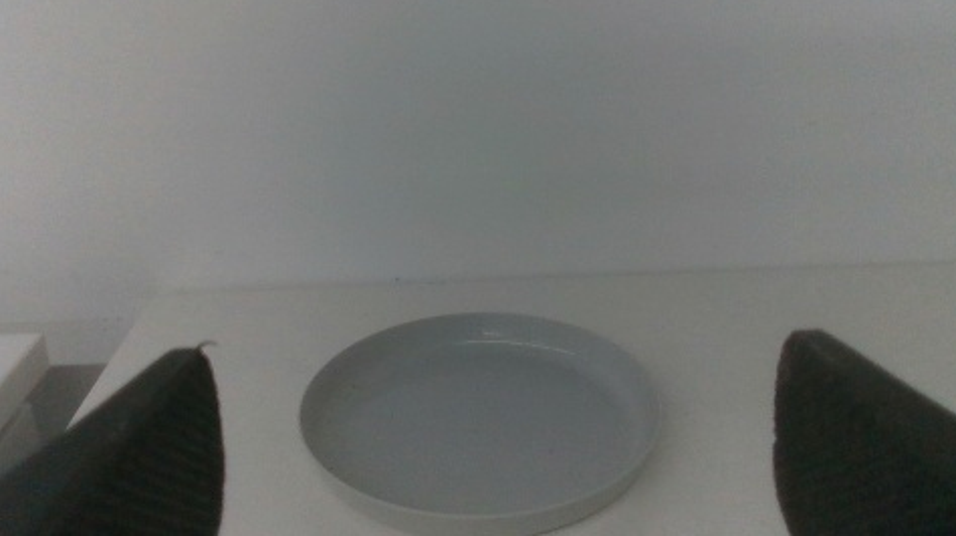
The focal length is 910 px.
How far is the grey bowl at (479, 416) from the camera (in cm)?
45.9
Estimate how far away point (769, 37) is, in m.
0.606
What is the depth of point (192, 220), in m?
0.633
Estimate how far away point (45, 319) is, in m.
0.654
